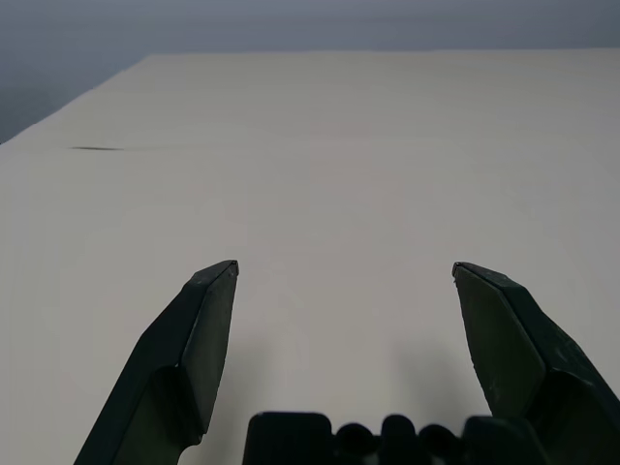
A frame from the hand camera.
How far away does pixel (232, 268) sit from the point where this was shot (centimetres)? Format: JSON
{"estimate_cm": 11.2}

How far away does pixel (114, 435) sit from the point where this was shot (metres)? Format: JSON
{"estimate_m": 0.060}

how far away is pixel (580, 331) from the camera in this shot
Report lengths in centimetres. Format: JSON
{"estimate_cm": 16.2}

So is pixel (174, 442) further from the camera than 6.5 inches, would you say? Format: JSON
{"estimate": false}

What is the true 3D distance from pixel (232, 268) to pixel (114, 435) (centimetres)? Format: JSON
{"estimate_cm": 5.7}

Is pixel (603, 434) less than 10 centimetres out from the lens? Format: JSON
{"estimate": true}

